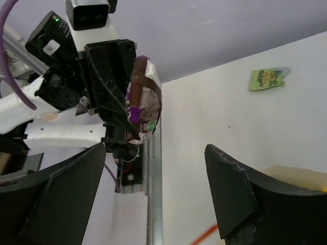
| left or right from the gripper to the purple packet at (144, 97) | left |
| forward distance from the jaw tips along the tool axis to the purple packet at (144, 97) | 56 mm |
